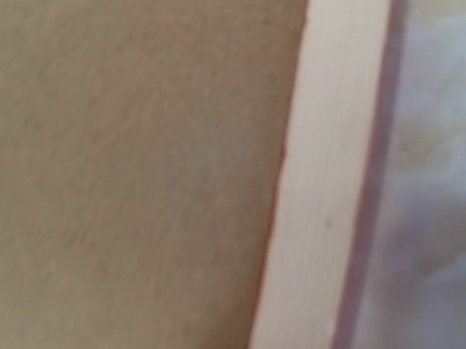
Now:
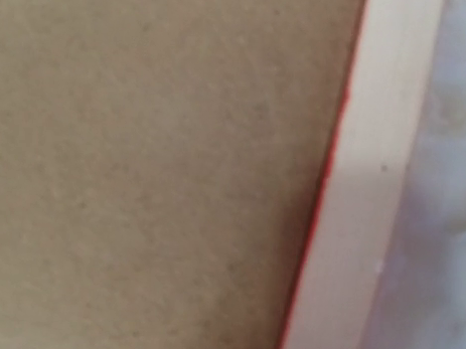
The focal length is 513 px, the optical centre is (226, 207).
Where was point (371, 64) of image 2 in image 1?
[308, 108]
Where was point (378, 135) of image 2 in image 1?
[320, 181]
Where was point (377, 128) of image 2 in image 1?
[319, 173]
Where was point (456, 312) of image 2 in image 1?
out of view
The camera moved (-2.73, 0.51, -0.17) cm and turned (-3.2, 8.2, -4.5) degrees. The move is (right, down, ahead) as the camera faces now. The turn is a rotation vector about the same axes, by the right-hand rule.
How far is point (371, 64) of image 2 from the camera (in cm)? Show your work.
Same point in image 1: (308, 108)
Lens distortion: too large to triangulate
Depth ≈ 10.5 cm
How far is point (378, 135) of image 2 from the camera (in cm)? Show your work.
Same point in image 1: (320, 181)
Lens distortion: too large to triangulate
Depth ≈ 10.5 cm
